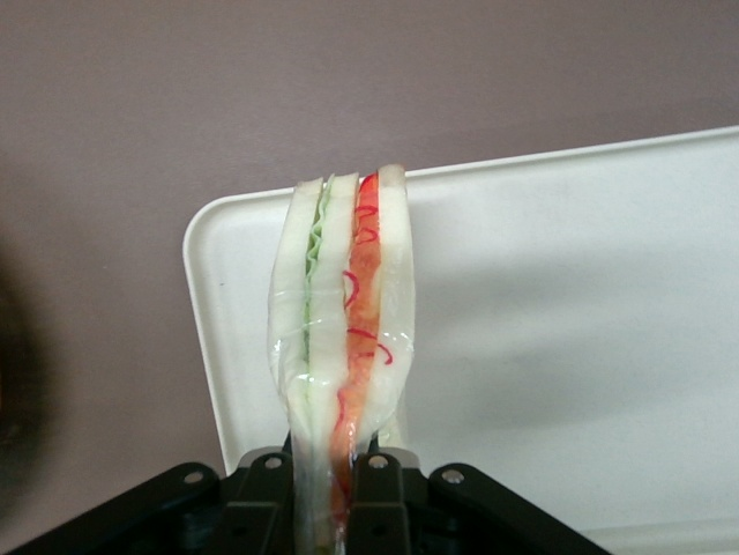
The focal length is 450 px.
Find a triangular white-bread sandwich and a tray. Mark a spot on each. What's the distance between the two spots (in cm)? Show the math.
Triangular white-bread sandwich: at (342, 291), depth ≈ 15.4 cm
Tray: at (575, 370), depth ≈ 28.4 cm
Gap in the image plane ≈ 14.9 cm
Depth gap = 28.4 − 15.4 = 13.0 cm
Distance = √(gap in the image plane² + depth gap²) = √(14.9² + 13.0²) = 19.8 cm
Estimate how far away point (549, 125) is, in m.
0.263
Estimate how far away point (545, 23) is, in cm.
25.5
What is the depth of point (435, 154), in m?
0.268
